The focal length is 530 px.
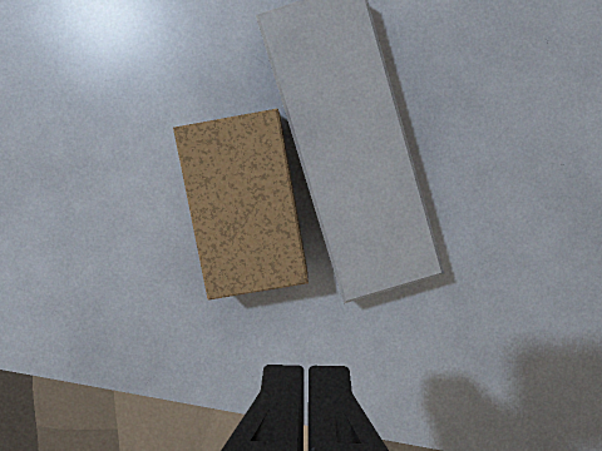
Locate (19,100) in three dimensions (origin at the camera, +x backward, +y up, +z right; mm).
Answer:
(-218, 52, -118)

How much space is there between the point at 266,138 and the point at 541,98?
4.59 inches

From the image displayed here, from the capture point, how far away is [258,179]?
19.3 centimetres

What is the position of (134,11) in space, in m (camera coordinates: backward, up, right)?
(-0.214, 0.088, -0.068)

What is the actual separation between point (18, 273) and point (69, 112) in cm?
7.4

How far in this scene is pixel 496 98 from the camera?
219 mm

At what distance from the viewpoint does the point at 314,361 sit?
0.233 metres

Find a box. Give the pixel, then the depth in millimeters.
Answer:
(242, 203), 194 millimeters

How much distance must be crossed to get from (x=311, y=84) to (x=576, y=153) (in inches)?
4.57

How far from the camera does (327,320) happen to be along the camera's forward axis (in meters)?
0.231

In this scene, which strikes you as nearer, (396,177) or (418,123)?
(396,177)

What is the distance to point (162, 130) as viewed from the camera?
0.220 meters

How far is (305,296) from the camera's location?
9.02 inches

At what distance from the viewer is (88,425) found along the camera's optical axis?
0.780ft

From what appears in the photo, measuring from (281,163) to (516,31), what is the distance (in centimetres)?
11.2

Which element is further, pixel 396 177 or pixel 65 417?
pixel 65 417

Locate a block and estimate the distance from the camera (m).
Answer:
(351, 144), 0.198 m

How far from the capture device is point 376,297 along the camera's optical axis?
22.9cm
